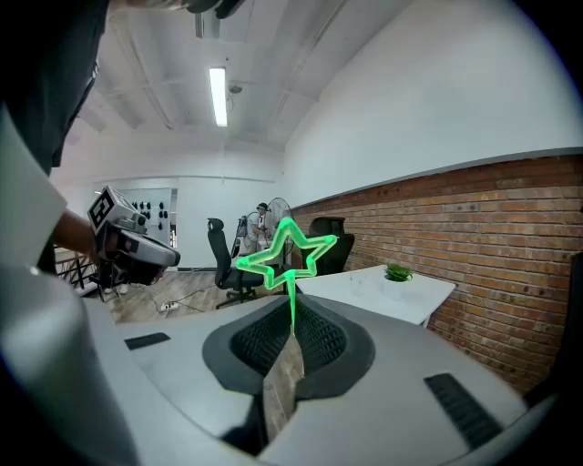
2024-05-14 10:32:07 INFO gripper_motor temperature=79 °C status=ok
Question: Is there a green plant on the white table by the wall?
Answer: Yes, a green plant is sitting on the white table.

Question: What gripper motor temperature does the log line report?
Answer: The log line reports a gripper motor temperature of 79 °C.

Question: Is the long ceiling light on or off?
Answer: On

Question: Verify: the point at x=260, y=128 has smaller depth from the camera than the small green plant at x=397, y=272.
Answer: no

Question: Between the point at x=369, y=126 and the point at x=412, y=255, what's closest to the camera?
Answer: the point at x=412, y=255

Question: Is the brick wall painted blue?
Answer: No, it isn't.

